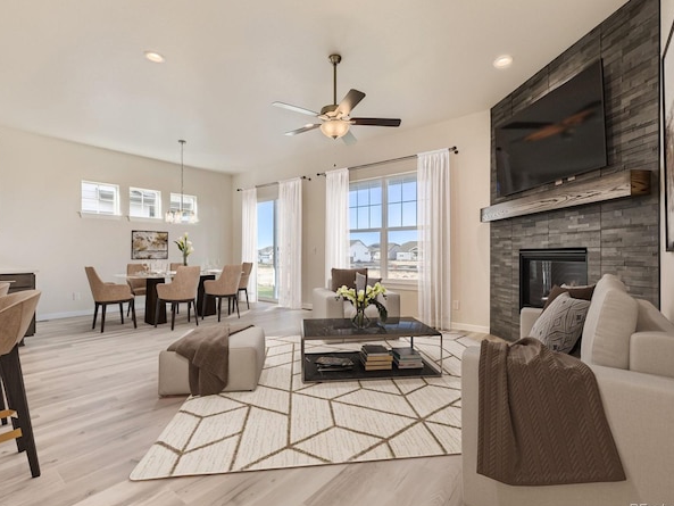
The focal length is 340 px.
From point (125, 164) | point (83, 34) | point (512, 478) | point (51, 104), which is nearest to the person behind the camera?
point (512, 478)

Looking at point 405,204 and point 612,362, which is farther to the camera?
point 405,204

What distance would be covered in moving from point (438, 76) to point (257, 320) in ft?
14.2

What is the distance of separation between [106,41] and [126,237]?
171 inches

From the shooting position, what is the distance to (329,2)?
2.47 metres

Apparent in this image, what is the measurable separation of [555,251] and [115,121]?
5.81 meters

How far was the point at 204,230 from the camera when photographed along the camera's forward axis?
7627 millimetres

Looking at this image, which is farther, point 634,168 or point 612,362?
point 634,168

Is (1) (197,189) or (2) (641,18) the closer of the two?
(2) (641,18)

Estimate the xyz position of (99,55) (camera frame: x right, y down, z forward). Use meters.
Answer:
(-2.22, -1.85, 3.14)

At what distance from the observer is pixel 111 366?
10.8ft

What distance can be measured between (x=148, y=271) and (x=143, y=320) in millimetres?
981

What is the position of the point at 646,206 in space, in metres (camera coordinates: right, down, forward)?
(2.22, -0.34, 2.40)

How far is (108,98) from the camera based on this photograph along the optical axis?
405cm

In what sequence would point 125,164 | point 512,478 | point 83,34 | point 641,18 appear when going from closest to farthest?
point 512,478 < point 641,18 < point 83,34 < point 125,164

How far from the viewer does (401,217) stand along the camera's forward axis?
5409 millimetres

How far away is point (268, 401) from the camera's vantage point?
2.49 meters

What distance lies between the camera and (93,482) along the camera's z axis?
1.65 metres

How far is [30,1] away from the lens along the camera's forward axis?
98.1 inches

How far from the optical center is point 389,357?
117 inches

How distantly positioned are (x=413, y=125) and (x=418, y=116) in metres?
0.37

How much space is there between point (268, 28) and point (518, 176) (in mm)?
2978

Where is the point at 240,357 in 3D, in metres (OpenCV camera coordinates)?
(-0.75, 0.81, 2.65)
